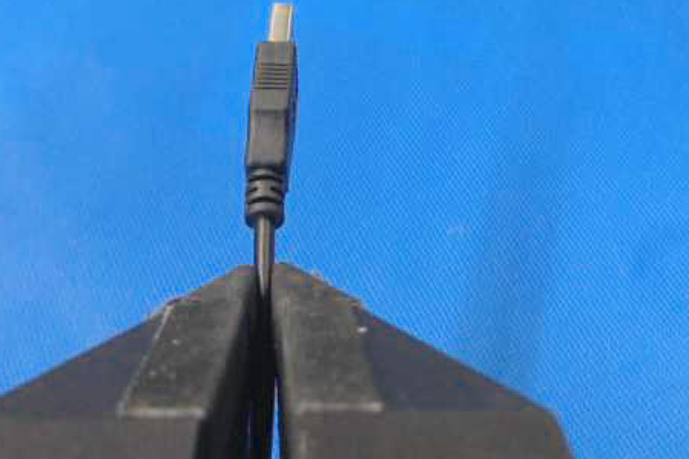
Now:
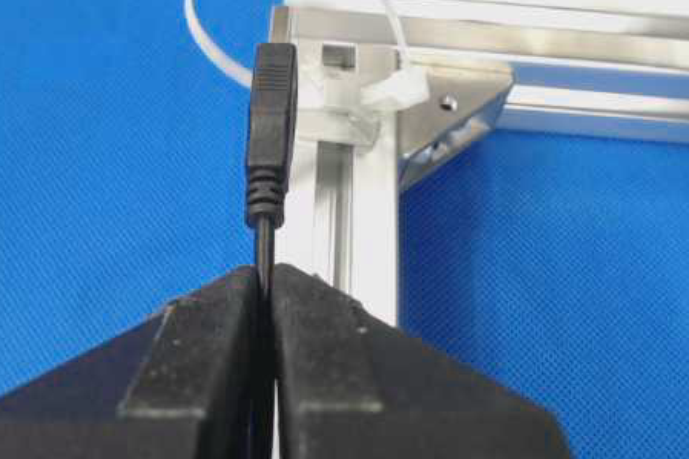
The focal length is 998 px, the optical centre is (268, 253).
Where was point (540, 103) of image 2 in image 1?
out of view
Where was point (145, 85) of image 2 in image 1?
[684, 73]
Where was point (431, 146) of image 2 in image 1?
out of view
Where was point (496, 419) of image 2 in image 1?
on the gripper
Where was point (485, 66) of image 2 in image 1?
out of view
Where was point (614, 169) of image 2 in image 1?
out of view
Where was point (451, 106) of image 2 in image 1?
out of view
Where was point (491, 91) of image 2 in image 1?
out of view
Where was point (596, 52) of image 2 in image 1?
out of view
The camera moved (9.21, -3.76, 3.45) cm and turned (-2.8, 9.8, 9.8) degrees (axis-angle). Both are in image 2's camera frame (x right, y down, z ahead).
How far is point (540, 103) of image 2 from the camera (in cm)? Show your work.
In image 1: out of view, so can't triangulate
Depth ≈ 25.3 cm
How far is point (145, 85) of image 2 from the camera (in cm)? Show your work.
In image 1: (684, 73)
Lens distortion: small
Corrected for the turn = (684, 73) rotated by (2.8, -9.8, -9.8) degrees = (461, -19)
Shift in x = 461 - 145 = 316 px
Pixels from centre = 461 - 268 = 193 px
Depth = (focal length × move right - pixels from centre × move ahead) / shift = (998 × 9.21 - 193 × 3.45) / 316 = (9191.58 - 665.85) / 316 = 8525.73 / 316 = 27.0 cm
